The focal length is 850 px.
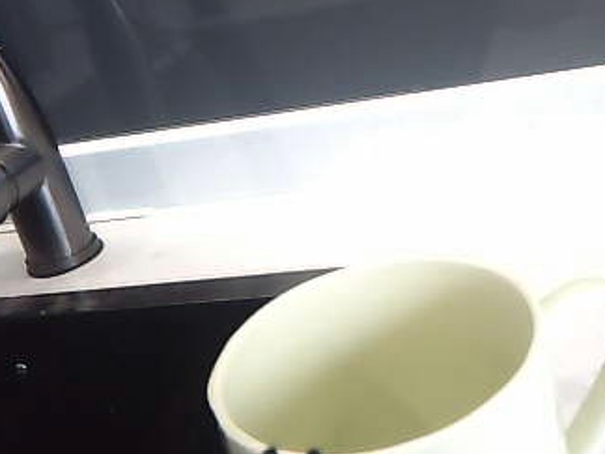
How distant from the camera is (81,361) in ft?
1.575

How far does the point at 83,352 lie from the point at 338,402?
253 mm

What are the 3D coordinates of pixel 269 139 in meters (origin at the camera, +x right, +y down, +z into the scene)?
(-0.021, -0.057, 0.548)

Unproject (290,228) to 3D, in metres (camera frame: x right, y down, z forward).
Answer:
(-0.007, 0.001, 0.529)

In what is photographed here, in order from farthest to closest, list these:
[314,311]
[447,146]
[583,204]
[447,146] > [583,204] > [314,311]

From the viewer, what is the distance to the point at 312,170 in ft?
1.798

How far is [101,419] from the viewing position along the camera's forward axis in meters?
0.429

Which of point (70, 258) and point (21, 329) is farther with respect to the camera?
point (70, 258)

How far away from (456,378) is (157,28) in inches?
14.89

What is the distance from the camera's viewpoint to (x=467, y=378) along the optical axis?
0.835 ft

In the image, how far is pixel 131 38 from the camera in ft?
1.868

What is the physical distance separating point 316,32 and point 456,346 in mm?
321

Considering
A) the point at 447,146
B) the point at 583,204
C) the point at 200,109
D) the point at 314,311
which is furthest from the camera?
the point at 200,109

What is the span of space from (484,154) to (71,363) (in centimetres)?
26.4

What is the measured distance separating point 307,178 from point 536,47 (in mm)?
167

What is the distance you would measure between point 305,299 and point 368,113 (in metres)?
0.281

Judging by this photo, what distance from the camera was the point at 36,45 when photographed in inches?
23.32

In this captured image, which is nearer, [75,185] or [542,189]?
[542,189]

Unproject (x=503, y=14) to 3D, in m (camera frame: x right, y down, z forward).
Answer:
(0.119, -0.127, 0.491)

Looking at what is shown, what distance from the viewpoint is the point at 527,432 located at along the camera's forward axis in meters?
0.202

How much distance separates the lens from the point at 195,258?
1.728 feet

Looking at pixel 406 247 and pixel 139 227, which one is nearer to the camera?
pixel 406 247

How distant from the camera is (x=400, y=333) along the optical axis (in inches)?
10.34
